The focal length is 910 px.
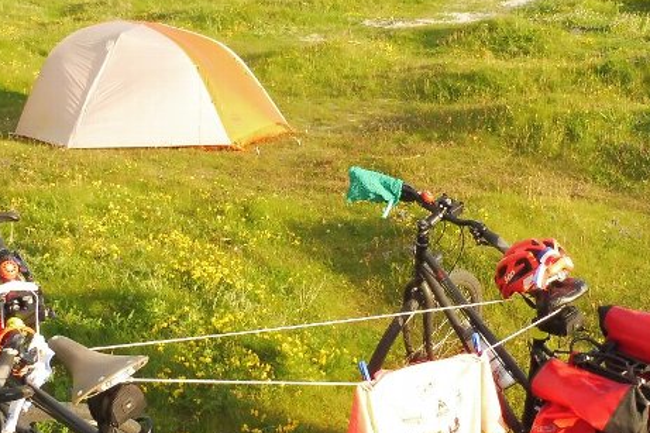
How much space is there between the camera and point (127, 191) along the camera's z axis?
11.3 m

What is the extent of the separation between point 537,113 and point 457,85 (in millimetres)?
2957

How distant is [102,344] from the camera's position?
724 cm

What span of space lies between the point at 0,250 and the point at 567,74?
1340cm

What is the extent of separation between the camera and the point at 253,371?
22.7 feet

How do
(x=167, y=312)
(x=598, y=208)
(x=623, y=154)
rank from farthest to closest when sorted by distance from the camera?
1. (x=623, y=154)
2. (x=598, y=208)
3. (x=167, y=312)

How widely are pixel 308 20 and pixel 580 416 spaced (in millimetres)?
21600

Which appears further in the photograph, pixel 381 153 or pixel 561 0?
pixel 561 0

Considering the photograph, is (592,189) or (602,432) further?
(592,189)

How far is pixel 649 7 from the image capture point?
2412 centimetres

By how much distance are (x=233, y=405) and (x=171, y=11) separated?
2201 cm

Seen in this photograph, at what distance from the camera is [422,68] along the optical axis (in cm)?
1888

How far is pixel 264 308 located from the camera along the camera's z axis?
7896mm

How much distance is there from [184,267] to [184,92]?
676 centimetres

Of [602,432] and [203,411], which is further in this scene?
[203,411]

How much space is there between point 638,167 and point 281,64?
29.6 ft

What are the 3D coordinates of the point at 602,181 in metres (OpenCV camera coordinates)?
(3.72, -0.46, 12.23)

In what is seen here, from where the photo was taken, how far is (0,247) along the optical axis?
497 centimetres

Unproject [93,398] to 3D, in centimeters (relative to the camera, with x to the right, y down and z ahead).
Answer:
(-104, 83, 410)

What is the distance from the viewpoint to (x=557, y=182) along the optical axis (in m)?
12.1

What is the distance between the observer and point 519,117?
14084 mm

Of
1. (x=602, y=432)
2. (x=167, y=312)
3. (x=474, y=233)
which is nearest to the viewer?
(x=602, y=432)

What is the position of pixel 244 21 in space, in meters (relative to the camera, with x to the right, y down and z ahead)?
(-2.10, -5.07, 24.97)
